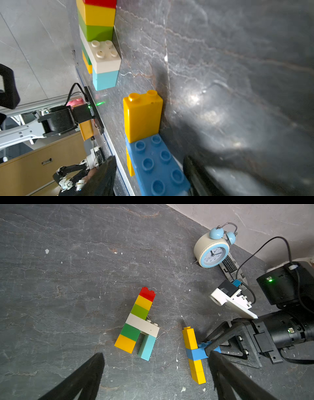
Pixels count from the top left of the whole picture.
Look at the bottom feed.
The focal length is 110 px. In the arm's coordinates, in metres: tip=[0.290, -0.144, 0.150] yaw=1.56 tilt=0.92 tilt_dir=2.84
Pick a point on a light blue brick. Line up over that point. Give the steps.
Light blue brick: pixel (146, 348)
Going straight down, the gripper lands at: (131, 353)
Error right in the picture ≈ 0.020 m
Error up in the picture ≈ 0.008 m
Picture right, in the arm's axes = (cos(yaw), sin(yaw)) = (cos(1.56), sin(1.56)) = (0.011, 1.000)
Picture up, in the arm's axes = (-sin(yaw), cos(yaw)) = (-1.000, 0.011)
Move = error right * picture right + error up * picture up = 0.020 * (0.011, 1.000) + 0.008 * (-1.000, 0.011) = (-0.008, 0.020) m
Goal = tip + move = (0.290, -0.144) + (-0.008, 0.020) = (0.282, -0.124) m
Length of the move = sqrt((-0.008)^2 + 0.020^2) = 0.022 m
Lined up before the move (within 0.02 m)? 0.022 >= 0.02, so no
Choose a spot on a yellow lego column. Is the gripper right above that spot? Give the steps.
Yellow lego column: pixel (190, 338)
Going straight down, the gripper lands at: (131, 353)
Error right in the picture ≈ 0.119 m
Error up in the picture ≈ 0.026 m
Picture right, in the arm's axes = (cos(yaw), sin(yaw)) = (cos(1.56), sin(1.56)) = (0.011, 1.000)
Picture up, in the arm's axes = (-sin(yaw), cos(yaw)) = (-1.000, 0.011)
Move = error right * picture right + error up * picture up = 0.119 * (0.011, 1.000) + 0.026 * (-1.000, 0.011) = (-0.025, 0.119) m
Goal = tip + move = (0.290, -0.144) + (-0.025, 0.119) = (0.265, -0.025) m
Length of the move = sqrt((-0.025)^2 + 0.119^2) = 0.122 m
Lined up (within 0.02 m)? 0.122 >= 0.02, so no
